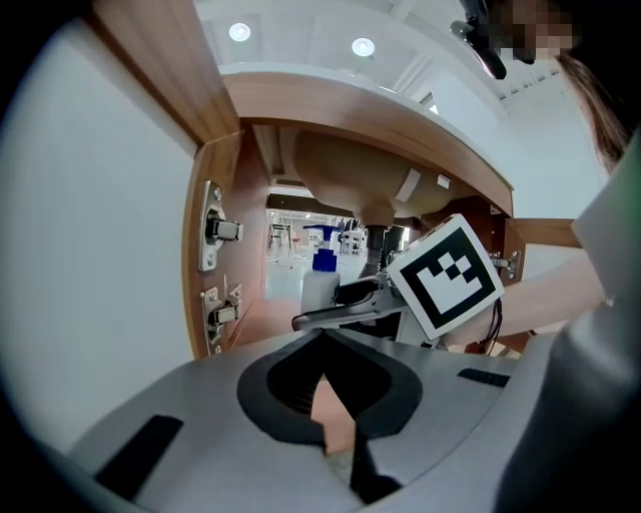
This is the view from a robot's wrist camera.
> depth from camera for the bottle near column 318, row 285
153 mm
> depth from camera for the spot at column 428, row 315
87 mm
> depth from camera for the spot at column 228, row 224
115 mm
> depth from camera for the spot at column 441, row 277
83 mm
